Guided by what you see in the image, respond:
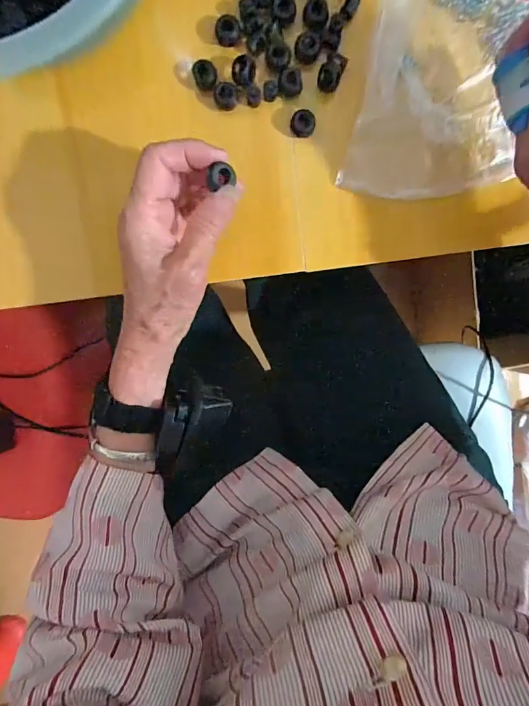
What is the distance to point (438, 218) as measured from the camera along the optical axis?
0.294m

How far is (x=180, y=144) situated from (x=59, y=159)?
0.444 ft

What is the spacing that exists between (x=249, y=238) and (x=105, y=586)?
25.9cm

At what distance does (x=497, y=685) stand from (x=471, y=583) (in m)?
0.099

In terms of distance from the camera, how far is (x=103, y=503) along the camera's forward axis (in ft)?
0.845

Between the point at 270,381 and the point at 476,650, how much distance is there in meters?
0.273

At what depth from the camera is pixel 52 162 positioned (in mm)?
297

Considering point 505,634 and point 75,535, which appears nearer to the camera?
point 505,634

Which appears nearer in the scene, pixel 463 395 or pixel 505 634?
pixel 505 634

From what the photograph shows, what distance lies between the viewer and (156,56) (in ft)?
0.915

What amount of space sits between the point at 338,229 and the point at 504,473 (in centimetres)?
37.2

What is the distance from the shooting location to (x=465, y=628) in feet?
0.690

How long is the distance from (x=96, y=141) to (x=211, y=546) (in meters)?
0.339

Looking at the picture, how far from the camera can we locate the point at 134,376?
25.1 centimetres

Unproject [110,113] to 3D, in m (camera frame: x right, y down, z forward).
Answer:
(-0.112, -0.174, 0.288)

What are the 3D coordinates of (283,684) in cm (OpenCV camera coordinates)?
(0.9, 16.5, 19.7)

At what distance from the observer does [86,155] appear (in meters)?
0.295

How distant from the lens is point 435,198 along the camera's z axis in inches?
11.50

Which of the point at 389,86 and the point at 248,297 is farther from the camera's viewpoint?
the point at 248,297

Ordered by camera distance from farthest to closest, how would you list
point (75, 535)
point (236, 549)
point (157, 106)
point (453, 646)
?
point (236, 549)
point (157, 106)
point (75, 535)
point (453, 646)

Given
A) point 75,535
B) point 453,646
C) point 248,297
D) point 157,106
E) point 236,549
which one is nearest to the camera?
point 453,646

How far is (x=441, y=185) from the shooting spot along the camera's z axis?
0.954 ft

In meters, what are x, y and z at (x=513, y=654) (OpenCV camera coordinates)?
(0.126, 0.151, 0.198)
